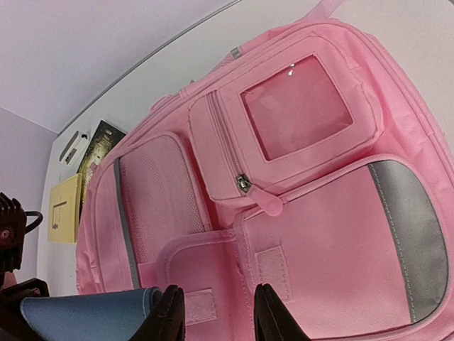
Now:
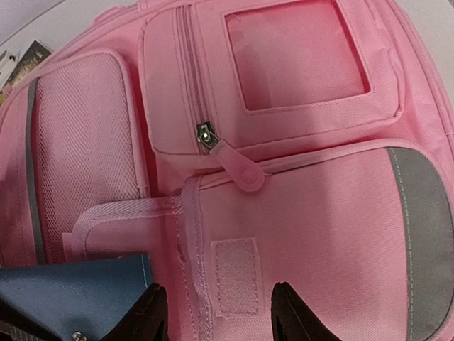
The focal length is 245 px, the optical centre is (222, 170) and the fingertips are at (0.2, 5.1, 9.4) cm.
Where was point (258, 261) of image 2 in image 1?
[284, 261]
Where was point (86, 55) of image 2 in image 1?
[151, 138]
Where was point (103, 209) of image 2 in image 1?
[179, 241]
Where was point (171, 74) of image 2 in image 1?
[213, 145]
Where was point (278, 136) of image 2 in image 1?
[290, 174]
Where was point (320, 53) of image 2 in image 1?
[312, 102]
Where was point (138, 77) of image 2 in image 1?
[192, 149]
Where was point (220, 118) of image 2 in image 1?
[250, 170]
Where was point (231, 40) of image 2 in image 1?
[248, 110]
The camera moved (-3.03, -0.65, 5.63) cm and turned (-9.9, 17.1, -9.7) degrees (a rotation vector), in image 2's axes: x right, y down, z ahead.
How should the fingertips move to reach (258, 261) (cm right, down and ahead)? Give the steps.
Match in image 1: (284, 261)
Lens distortion: small
With the camera's turn undone = (284, 261) rotated by (9.9, -17.1, 9.7) degrees = (197, 216)
Disparity in x = 197 − 258 = -61 px
Pixels from centre = 197 − 222 = -25 px
Depth = (focal length × move right − pixels from centre × move ahead) / disparity = (245 × (-3.03) − (-25) × 5.63) / (-61) = (-742.35 − (-140.75)) / (-61) = -601.6 / (-61) = 9.9 cm
Right of the camera ≈ 1.5 cm
Down from the camera ≈ 3.8 cm
Offset = (right, down, depth) − fingertips = (1.5, 3.8, 9.9) − (0.2, 5.1, 9.4) = (1.3, -1.3, 0.5) cm
If I closed now, would that point be between the fingertips? maybe
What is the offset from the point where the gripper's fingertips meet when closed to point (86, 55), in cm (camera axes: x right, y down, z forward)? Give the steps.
Match in image 1: (151, 138)
Lens distortion: too large to triangulate
Depth ≈ 14.3 cm
Right of the camera ≈ -9.7 cm
Down from the camera ≈ -8.2 cm
Offset = (right, down, depth) − fingertips = (-9.7, -8.2, 14.3) − (0.2, 5.1, 9.4) = (-9.9, -13.3, 4.9) cm
If I closed now, would that point be between the fingertips? no
